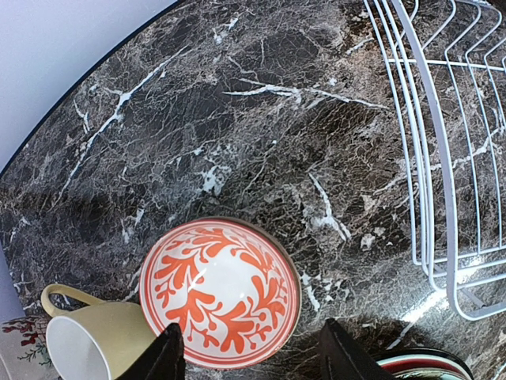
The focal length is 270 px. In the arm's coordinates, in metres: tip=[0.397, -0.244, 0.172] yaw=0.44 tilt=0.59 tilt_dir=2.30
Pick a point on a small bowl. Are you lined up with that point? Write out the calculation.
Small bowl: at (220, 294)
Going straight down, the gripper lands at: (277, 284)
Offset right in the image ~ -0.051 m
Offset up in the image ~ -0.015 m
Image right, in the arm's axes = (cos(yaw), sin(yaw)) = (cos(0.44), sin(0.44)) = (0.905, 0.426)
Image up, in the arm's axes = (-sin(yaw), cos(yaw)) = (-0.426, 0.905)
Move = offset right * image right + offset up * image up = -0.051 * (0.905, 0.426) + (-0.015) * (-0.426, 0.905) = (-0.040, -0.035) m
Goal = tip + move = (0.397, -0.244) + (-0.040, -0.035) = (0.357, -0.279) m
Distance to move = sqrt((-0.040)**2 + (-0.035)**2) = 0.053 m
Lined up (within 0.02 m)? 0.053 >= 0.02, so no
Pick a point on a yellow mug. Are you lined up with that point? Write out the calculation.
Yellow mug: at (95, 341)
Going straight down, the gripper lands at: (277, 284)
Offset right in the image ~ -0.132 m
Offset up in the image ~ -0.048 m
Image right, in the arm's axes = (cos(yaw), sin(yaw)) = (cos(0.44), sin(0.44)) = (0.905, 0.426)
Image up, in the arm's axes = (-sin(yaw), cos(yaw)) = (-0.426, 0.905)
Move = offset right * image right + offset up * image up = -0.132 * (0.905, 0.426) + (-0.048) * (-0.426, 0.905) = (-0.099, -0.100) m
Goal = tip + move = (0.397, -0.244) + (-0.099, -0.100) = (0.298, -0.344) m
Distance to move = sqrt((-0.099)**2 + (-0.100)**2) = 0.141 m
Lined up (within 0.02 m)? 0.141 >= 0.02, so no
